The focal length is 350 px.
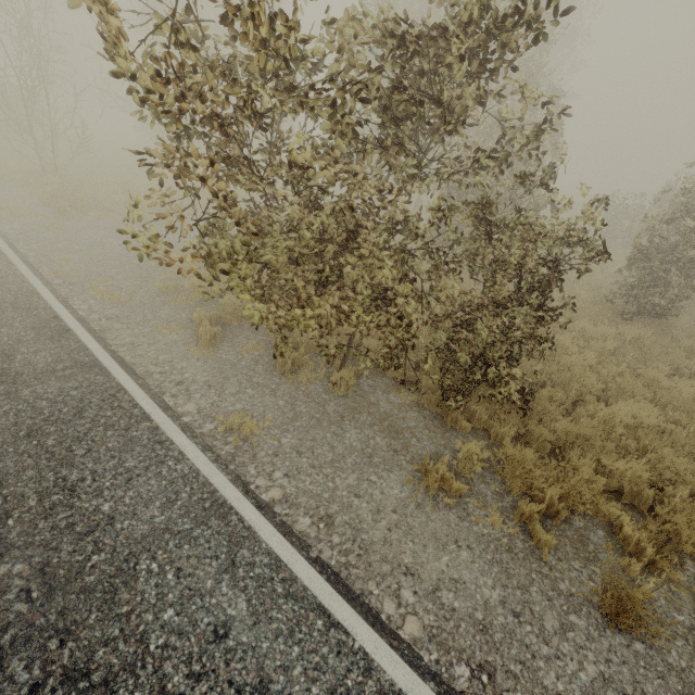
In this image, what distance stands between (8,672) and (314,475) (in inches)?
117

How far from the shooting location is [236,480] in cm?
425

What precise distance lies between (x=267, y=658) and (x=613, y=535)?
4421 millimetres

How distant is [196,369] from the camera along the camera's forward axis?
603 cm

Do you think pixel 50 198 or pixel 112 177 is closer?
pixel 50 198

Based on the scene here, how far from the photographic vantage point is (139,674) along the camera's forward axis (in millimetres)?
2619

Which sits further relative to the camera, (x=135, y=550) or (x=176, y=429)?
(x=176, y=429)

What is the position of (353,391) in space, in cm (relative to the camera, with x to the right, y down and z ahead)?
(11, 78, 617)

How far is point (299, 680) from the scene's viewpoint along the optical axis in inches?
108

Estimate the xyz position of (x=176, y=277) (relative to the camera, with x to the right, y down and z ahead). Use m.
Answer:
(-4.41, -1.81, 8.97)

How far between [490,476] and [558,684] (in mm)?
2233

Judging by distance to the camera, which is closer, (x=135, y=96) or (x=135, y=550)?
(x=135, y=96)

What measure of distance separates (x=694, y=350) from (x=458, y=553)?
32.5ft

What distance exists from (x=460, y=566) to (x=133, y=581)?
3.30m

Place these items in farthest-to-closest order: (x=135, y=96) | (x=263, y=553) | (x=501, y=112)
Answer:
1. (x=501, y=112)
2. (x=263, y=553)
3. (x=135, y=96)

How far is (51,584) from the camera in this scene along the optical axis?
9.82 feet

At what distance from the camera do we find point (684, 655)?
347 cm

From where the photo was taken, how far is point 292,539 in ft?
12.3

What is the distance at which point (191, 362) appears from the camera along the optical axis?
6.18 metres

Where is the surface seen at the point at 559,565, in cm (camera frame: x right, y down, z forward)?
(248, 254, 406)

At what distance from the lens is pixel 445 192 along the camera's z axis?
12.6 m

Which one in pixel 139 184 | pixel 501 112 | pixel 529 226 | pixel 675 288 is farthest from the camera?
pixel 139 184
